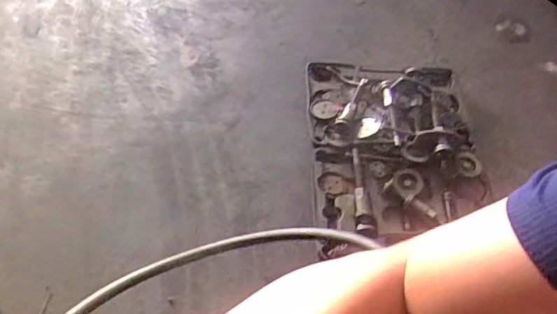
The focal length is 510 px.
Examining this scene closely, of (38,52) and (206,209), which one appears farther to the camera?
(38,52)

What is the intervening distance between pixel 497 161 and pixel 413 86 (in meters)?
0.219

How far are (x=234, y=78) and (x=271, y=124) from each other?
0.473 ft

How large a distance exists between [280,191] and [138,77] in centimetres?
41.2

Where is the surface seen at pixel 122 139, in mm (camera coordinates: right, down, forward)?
(-301, -34, 976)

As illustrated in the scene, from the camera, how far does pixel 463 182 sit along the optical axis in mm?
926

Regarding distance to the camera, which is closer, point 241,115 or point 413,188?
point 413,188

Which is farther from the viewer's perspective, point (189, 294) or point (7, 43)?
point (7, 43)

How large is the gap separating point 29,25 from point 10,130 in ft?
1.036

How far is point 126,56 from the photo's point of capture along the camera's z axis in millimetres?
1115

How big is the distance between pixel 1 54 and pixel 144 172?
1.519 ft

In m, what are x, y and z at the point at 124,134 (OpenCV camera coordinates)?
(-0.297, -0.044, 0.980)

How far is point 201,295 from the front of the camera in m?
0.802

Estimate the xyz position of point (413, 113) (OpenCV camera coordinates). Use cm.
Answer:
(26.4, -8.4, 98.8)

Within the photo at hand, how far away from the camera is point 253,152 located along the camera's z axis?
96.9 cm

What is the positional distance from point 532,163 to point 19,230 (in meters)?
0.971

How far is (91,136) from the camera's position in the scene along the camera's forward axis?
38.34 inches

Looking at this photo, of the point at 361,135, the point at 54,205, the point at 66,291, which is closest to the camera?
the point at 66,291

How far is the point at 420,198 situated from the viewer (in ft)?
2.953

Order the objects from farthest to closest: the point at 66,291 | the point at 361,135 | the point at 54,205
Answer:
the point at 361,135 > the point at 54,205 > the point at 66,291

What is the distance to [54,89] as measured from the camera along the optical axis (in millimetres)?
1050

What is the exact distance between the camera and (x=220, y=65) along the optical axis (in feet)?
3.668

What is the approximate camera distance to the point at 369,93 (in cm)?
103.8
